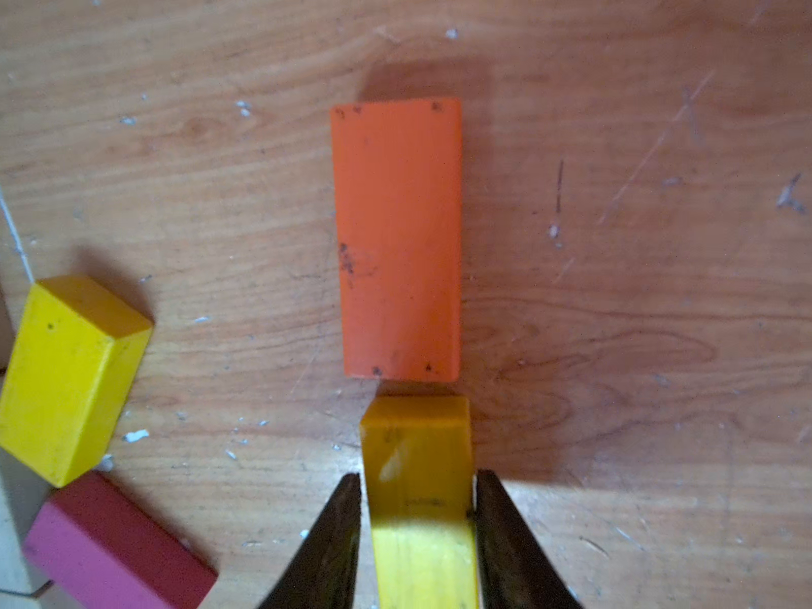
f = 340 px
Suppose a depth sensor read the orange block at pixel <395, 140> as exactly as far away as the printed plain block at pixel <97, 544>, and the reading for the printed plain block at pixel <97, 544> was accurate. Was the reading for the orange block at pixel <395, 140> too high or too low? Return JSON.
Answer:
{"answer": "too high"}
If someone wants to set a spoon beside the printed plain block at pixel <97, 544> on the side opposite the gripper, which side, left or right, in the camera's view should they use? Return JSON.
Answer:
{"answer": "left"}
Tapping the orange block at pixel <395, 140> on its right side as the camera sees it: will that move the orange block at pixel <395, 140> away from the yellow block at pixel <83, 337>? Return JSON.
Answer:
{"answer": "no"}
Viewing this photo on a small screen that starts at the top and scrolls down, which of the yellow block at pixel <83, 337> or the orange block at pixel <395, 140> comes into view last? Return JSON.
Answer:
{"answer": "the yellow block"}
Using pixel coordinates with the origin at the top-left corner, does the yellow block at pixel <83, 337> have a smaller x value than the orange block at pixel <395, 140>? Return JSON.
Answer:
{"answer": "yes"}
